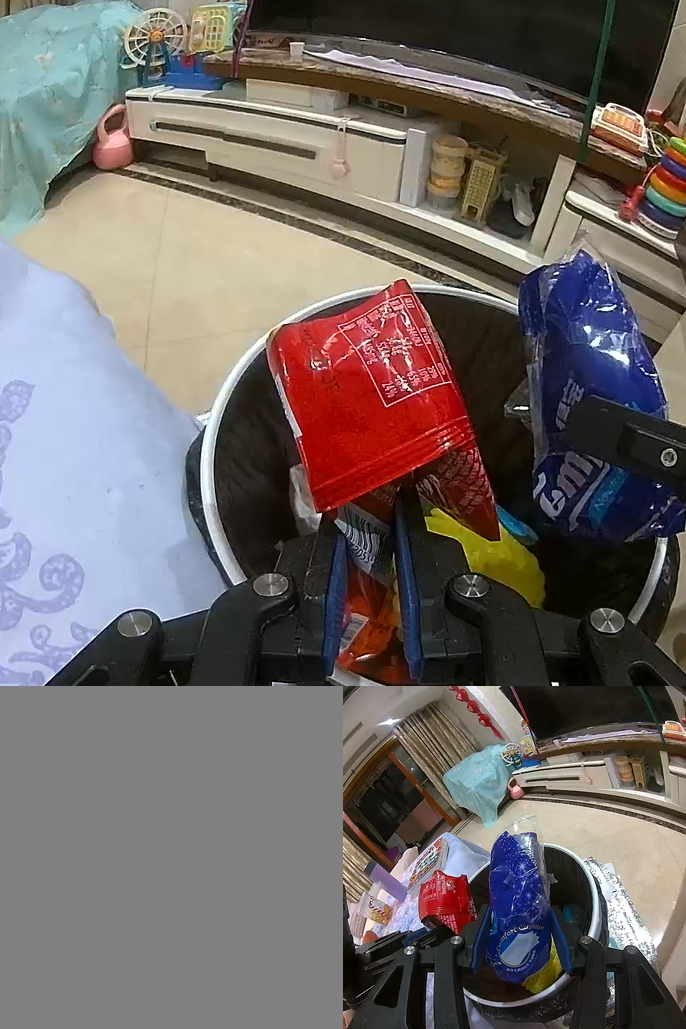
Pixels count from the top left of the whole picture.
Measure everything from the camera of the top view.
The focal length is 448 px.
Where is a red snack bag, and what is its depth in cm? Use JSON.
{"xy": [374, 404], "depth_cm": 9.5}
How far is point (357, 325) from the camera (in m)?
0.10
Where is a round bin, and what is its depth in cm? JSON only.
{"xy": [236, 390], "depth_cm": 17.8}
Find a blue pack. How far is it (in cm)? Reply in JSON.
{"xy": [594, 384], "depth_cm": 10.8}
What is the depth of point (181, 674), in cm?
6.4
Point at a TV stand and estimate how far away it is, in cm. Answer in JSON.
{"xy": [316, 130], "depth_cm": 102.4}
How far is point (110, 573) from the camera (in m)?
0.14
